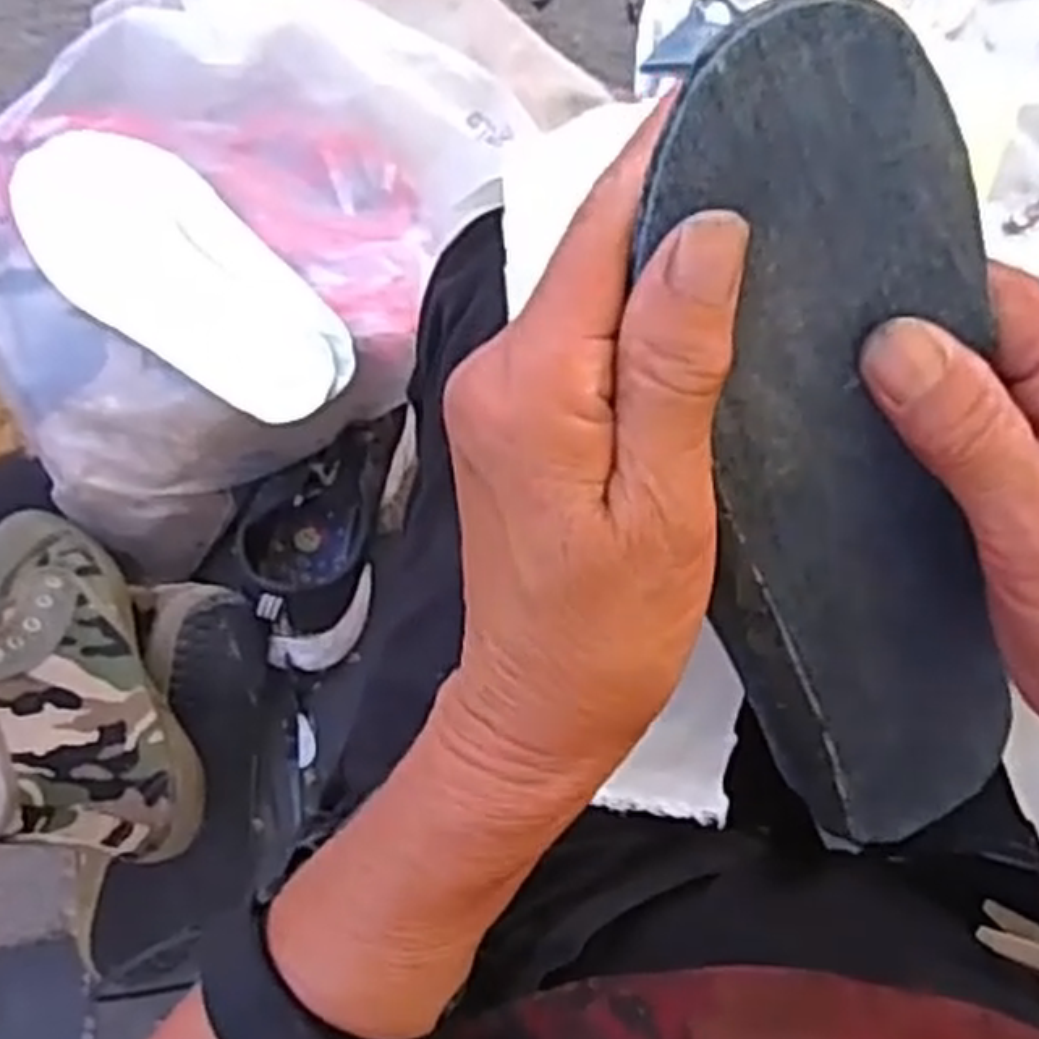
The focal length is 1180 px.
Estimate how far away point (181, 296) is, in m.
0.740
